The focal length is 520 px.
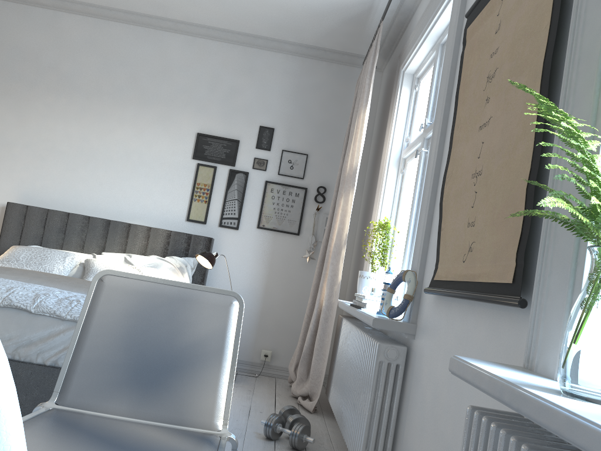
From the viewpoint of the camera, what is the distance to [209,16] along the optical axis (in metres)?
4.26

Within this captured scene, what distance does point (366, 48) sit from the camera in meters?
4.33

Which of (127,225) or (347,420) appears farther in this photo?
(127,225)

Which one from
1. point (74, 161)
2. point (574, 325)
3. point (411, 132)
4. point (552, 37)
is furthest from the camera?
point (74, 161)

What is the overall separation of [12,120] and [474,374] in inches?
179

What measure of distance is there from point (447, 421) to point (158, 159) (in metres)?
3.48

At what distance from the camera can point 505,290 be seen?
1328 mm

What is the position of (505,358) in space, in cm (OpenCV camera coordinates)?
(53, 32, 134)

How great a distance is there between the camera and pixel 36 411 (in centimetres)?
125

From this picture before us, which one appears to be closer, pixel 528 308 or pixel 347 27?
pixel 528 308

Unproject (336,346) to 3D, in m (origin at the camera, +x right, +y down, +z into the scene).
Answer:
(0.23, 0.74, 3.43)

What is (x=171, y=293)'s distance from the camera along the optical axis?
142 cm

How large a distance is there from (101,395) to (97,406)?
0.03 m

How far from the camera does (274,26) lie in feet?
13.9

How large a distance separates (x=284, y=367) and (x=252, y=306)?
1.88ft

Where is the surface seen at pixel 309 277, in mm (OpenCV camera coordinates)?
(77, 361, 4430)

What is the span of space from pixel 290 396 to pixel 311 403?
0.41 metres

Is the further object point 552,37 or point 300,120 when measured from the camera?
point 300,120

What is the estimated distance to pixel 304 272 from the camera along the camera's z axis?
4.43 metres

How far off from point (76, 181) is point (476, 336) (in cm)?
381

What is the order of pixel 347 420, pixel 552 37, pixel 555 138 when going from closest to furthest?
1. pixel 555 138
2. pixel 552 37
3. pixel 347 420

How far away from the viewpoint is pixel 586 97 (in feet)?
3.72

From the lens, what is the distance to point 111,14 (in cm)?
444
